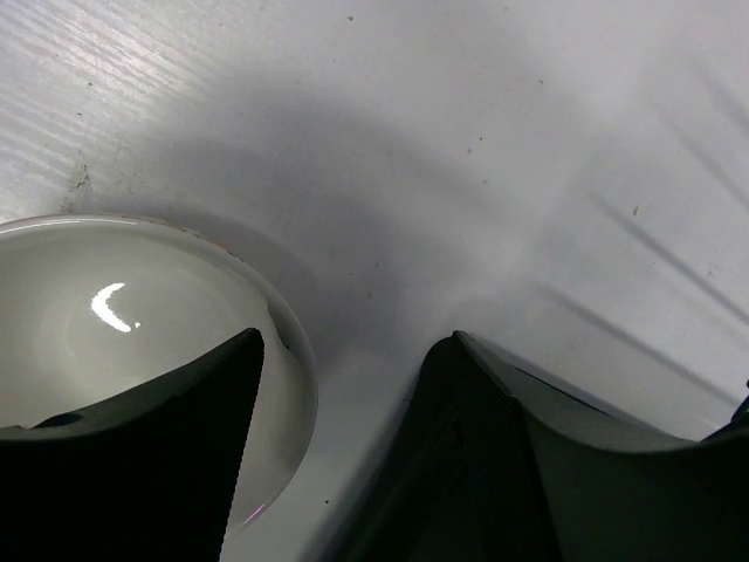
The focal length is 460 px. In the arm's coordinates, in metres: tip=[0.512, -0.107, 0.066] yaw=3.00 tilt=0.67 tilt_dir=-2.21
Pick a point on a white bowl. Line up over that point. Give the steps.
White bowl: pixel (105, 340)
Where the gripper would land: (316, 290)
Error right in the image ≈ -0.081 m
Error up in the image ≈ -0.011 m
Image right, in the arm's axes = (cos(yaw), sin(yaw)) = (cos(3.00), sin(3.00)) = (-0.990, 0.141)
Image up, in the arm's axes = (-sin(yaw), cos(yaw)) = (-0.141, -0.990)
Move = error right * image right + error up * image up = -0.081 * (-0.990, 0.141) + (-0.011) * (-0.141, -0.990) = (0.082, -0.001) m
New position = tip + move = (0.512, -0.107) + (0.082, -0.001) = (0.594, -0.108) m
Distance to move = sqrt(0.082^2 + (-0.001)^2) = 0.082 m
Lined up before moving (within 0.02 m)? 0.082 >= 0.02, so no
